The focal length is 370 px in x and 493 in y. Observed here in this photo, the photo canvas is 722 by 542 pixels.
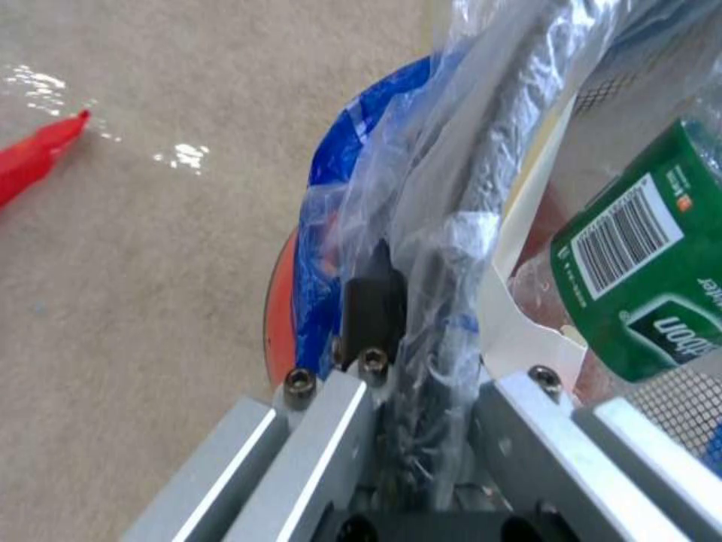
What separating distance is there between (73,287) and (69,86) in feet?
0.642

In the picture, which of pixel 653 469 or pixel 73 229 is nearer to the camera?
pixel 653 469

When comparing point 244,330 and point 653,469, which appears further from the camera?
point 244,330

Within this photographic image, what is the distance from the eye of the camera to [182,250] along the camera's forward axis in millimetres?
435

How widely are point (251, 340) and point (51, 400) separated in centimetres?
18.9

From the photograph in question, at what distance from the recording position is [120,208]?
1.382 ft

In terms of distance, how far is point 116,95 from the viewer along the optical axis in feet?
1.510

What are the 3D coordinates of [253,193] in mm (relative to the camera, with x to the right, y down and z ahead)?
(-142, -76, 495)

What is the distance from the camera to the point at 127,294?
0.398 metres

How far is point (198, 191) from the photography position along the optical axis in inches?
18.29

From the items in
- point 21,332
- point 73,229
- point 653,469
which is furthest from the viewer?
point 73,229

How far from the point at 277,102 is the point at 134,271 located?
274 millimetres

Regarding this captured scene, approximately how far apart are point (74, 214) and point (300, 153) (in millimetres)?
282

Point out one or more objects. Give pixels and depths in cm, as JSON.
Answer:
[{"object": "red scrap", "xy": [34, 154], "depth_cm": 37.8}]

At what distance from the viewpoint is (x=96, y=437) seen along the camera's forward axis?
352 millimetres

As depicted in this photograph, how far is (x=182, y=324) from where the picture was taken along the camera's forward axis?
16.22 inches

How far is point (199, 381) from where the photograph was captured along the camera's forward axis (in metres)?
0.402

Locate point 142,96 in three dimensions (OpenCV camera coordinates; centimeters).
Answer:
(-28.0, -16.6, 47.3)
